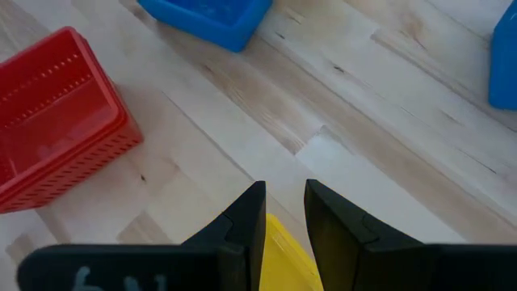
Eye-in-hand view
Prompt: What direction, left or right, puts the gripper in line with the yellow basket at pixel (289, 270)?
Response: right

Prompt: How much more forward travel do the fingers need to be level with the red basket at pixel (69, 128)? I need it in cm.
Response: about 18.1 cm

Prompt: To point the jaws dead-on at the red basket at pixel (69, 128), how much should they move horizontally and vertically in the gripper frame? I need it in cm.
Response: 22.1 cm to the left; 2.7 cm down

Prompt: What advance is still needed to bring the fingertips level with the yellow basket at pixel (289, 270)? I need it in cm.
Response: about 8.1 cm

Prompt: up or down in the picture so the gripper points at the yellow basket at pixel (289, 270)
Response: down

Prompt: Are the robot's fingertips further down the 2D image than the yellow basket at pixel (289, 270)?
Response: no

